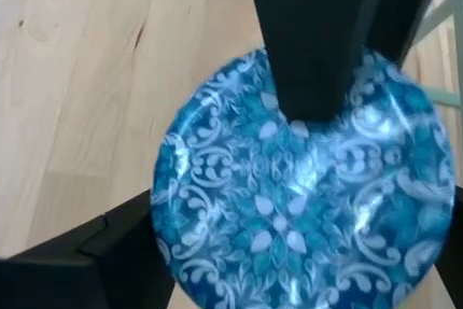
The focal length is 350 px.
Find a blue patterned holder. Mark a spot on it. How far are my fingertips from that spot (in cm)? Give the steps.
Where the fingertips would meet: at (310, 187), depth ≈ 10.9 cm
Blue patterned holder: at (303, 207), depth ≈ 7.1 cm
Ahead = object depth - fingertip depth = 7.1 - 10.9 = -3.8 cm
Right of the fingertips ≈ -0.5 cm
Down from the fingertips ≈ -0.2 cm
Straight-line distance = √(ahead² + right² + down²) = √((-3.8)² + (-0.5)² + (-0.2)²) = 3.8 cm
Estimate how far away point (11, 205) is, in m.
0.241
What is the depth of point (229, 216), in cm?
7.2
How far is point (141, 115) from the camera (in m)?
0.285
